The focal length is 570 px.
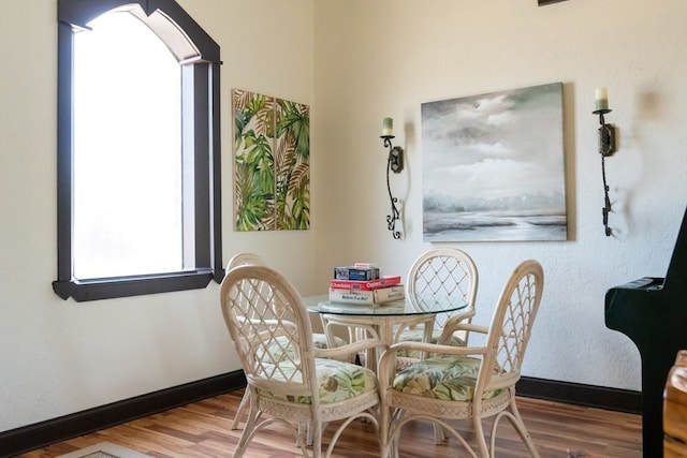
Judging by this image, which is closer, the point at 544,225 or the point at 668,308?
the point at 668,308

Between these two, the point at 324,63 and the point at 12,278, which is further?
the point at 324,63

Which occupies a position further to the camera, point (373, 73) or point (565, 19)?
point (373, 73)

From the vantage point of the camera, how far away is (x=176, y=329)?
3.44m

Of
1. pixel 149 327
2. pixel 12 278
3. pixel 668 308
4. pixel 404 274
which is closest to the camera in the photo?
pixel 668 308

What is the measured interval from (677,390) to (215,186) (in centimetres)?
321

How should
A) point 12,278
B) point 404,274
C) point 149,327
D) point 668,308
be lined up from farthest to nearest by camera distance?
point 404,274 → point 149,327 → point 12,278 → point 668,308

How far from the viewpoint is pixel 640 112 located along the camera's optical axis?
3.14 meters

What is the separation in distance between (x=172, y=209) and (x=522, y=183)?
7.26 ft

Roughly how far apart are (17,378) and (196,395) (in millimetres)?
1092

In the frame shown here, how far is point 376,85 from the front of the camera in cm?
416

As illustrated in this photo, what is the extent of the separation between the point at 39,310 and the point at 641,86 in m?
3.37

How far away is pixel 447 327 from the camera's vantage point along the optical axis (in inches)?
103

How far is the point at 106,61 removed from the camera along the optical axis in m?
3.27

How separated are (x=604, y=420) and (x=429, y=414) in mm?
1431

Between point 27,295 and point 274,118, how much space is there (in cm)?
204

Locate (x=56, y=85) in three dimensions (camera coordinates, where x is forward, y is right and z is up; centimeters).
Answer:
(285, -144, 72)

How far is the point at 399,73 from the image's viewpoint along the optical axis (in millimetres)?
4039

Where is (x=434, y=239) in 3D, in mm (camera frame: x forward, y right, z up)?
(3828, 612, -72)

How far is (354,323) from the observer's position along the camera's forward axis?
7.83 ft

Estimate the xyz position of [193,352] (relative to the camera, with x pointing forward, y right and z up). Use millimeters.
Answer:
(3543, -935, -771)

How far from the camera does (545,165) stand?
11.2 ft

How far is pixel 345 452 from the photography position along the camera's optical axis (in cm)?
267
